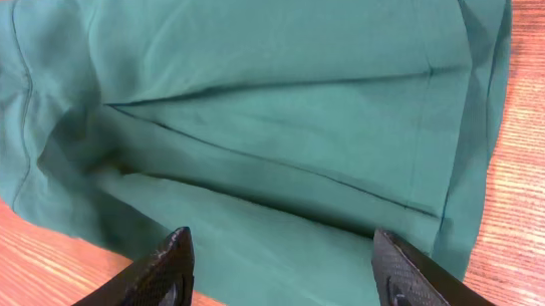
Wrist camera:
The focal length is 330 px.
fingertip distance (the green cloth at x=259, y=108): 16 centimeters
